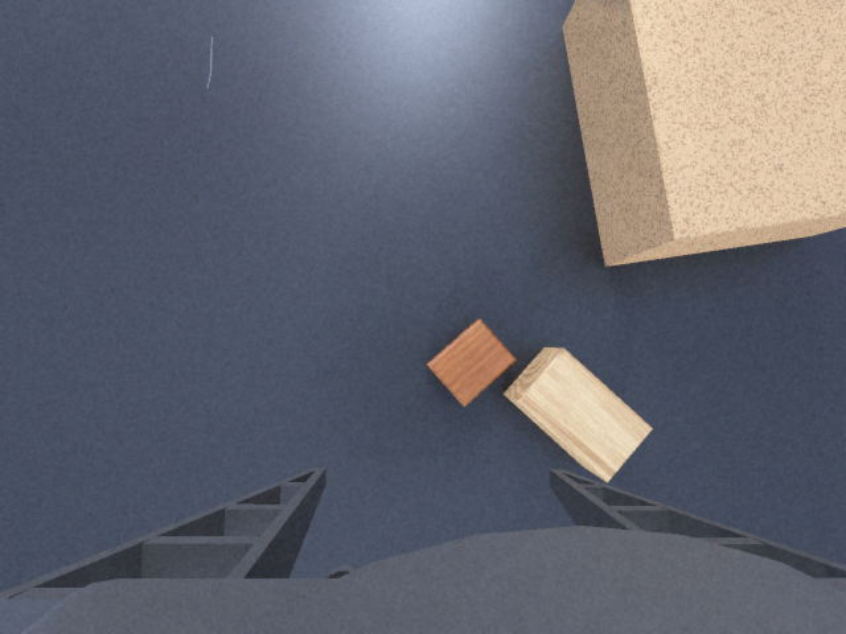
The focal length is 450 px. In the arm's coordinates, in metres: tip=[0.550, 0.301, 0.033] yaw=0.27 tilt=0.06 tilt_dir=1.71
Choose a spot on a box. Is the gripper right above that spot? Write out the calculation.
Box: pixel (710, 122)
Where the gripper would land: (423, 420)
Error right in the picture ≈ 0.108 m
Error up in the picture ≈ 0.129 m
Picture right, in the arm's axes = (cos(yaw), sin(yaw)) = (cos(0.27), sin(0.27)) = (0.964, 0.267)
Picture up, in the arm's axes = (-sin(yaw), cos(yaw)) = (-0.267, 0.964)
Move = error right × picture right + error up × picture up = 0.108 × (0.964, 0.267) + 0.129 × (-0.267, 0.964) = (0.070, 0.153) m
Target = tip + move = (0.550, 0.301) + (0.070, 0.153) = (0.620, 0.454) m
Distance to move = √(0.070² + 0.153²) = 0.168 m
Lined up (within 0.02 m)? 0.168 ≥ 0.02, so no
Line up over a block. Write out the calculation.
Block: pixel (471, 362)
Where the gripper would land: (423, 420)
Error right in the picture ≈ 0.022 m
Error up in the picture ≈ 0.030 m
Picture right, in the arm's axes = (cos(yaw), sin(yaw)) = (cos(0.27), sin(0.27)) = (0.964, 0.267)
Picture up, in the arm's axes = (-sin(yaw), cos(yaw)) = (-0.267, 0.964)
Move = error right × picture right + error up × picture up = 0.022 × (0.964, 0.267) + 0.030 × (-0.267, 0.964) = (0.013, 0.035) m
Target = tip + move = (0.550, 0.301) + (0.013, 0.035) = (0.563, 0.336) m
Distance to move = √(0.013² + 0.035²) = 0.037 m
Lined up already (within 0.02 m)? 0.037 ≥ 0.02, so no
